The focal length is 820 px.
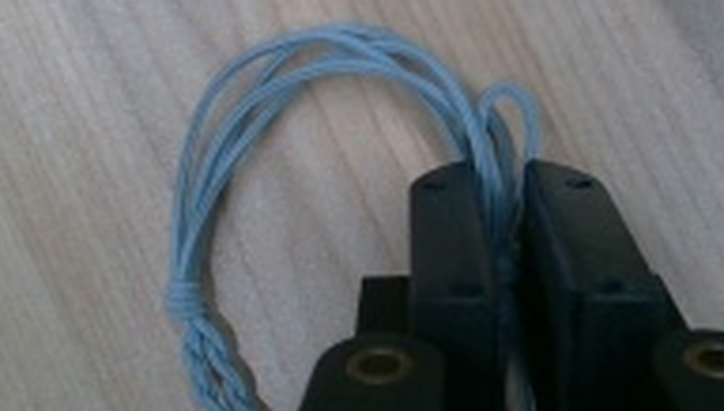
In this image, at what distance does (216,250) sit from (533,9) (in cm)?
5.5

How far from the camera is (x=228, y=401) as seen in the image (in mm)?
116

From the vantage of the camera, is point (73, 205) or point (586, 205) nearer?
point (586, 205)

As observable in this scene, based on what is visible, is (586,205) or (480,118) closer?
(586,205)

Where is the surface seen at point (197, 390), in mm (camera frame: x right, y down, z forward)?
(-22, 25, 117)

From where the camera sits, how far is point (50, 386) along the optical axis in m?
0.120

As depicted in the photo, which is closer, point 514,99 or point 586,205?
point 586,205

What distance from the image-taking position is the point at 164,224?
11.8 centimetres

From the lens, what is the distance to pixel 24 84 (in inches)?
4.75

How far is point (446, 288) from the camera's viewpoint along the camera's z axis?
76 millimetres

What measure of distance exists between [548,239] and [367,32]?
47 millimetres

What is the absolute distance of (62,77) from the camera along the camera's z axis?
12.0 cm

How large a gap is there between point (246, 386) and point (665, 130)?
0.068 m

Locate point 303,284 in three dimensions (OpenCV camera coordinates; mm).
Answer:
(-8, 11, 115)

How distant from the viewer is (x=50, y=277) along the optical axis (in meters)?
0.120

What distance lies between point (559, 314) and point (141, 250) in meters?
0.065

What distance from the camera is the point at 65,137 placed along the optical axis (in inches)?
4.72

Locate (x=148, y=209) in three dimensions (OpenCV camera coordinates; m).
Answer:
(-0.030, 0.000, 0.118)

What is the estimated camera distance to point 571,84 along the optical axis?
0.363ft

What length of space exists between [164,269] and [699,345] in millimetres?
75
